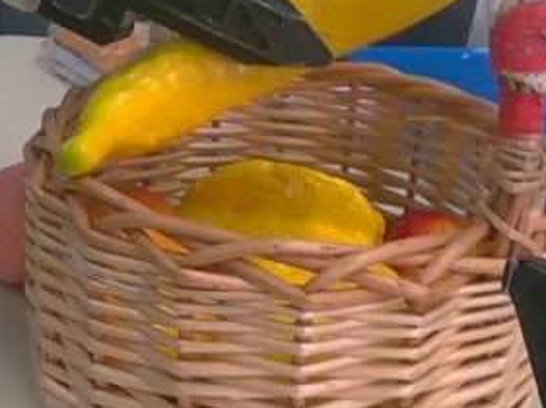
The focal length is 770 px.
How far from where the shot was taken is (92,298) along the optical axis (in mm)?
234

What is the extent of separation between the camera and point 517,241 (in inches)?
8.84

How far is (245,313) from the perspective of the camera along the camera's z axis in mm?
214

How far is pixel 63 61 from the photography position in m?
0.686

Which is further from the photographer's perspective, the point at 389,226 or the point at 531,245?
the point at 389,226

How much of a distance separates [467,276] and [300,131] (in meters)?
0.184

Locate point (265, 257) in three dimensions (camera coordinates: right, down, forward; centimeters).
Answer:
(-0.2, 1.5, 21.0)

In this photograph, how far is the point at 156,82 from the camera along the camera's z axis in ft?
0.819

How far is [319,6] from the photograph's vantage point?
0.868 ft

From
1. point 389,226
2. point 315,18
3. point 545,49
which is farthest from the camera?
point 389,226

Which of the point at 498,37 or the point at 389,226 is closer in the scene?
the point at 498,37

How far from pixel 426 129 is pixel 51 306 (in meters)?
0.196

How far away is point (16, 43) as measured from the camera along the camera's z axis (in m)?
0.801

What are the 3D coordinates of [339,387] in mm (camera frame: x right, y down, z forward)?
(19, 53, 221)

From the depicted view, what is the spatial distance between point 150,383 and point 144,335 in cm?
1.6

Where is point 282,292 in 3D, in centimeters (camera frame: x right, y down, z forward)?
(0.2, 2.4, 20.6)

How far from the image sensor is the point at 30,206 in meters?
0.258

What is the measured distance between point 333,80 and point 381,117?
30mm

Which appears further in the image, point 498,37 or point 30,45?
point 30,45

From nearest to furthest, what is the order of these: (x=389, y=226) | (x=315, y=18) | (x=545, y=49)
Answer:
(x=545, y=49)
(x=315, y=18)
(x=389, y=226)

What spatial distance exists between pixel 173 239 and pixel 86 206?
1.32 inches

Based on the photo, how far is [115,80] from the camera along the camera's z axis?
249 mm

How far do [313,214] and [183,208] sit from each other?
0.064 metres
